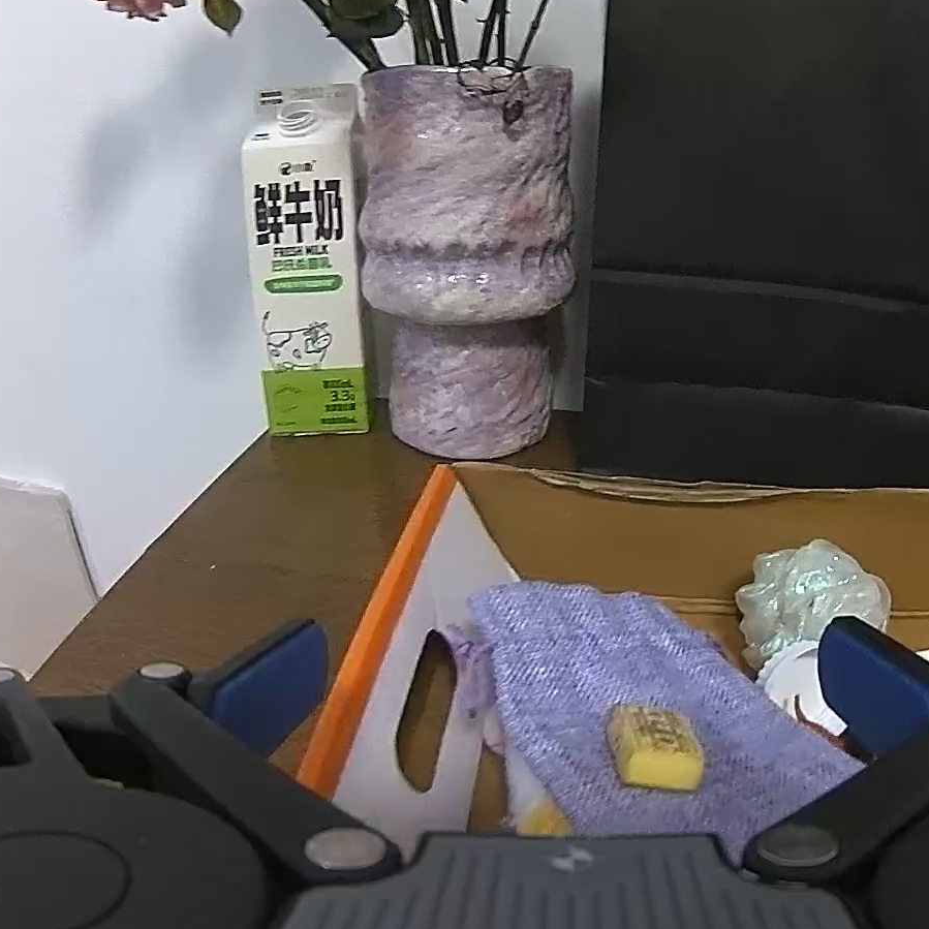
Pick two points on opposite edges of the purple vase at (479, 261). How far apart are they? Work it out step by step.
Real size ≈ 12.6 cm
Edge pixels: (364, 263), (572, 261)
Size in pixels = √((572 - 364)² + (263 - 261)²) = 208 px
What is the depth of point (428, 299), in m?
0.43
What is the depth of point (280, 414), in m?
0.51
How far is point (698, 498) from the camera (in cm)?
33.2
